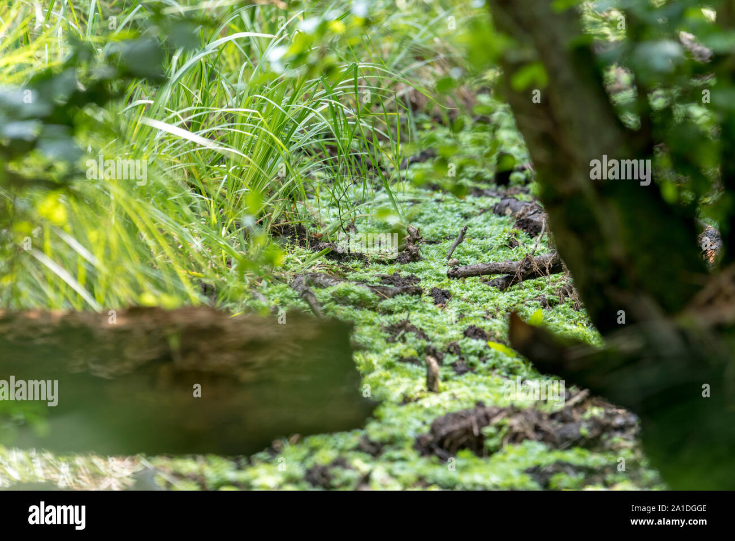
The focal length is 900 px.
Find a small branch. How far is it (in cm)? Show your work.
Location: (511, 269)
Edges: (447, 275), (561, 265)
Size in pixels = sqrt((561 - 447)^2 + (275 - 265)^2) = 114 px
True size ≈ 37.0 cm
Depth = focal length * true size / size in pixels = 900 * 37.0 / 114 = 292.1 cm
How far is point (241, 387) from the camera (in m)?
2.082
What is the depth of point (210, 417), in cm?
206.5
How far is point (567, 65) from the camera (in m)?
1.835
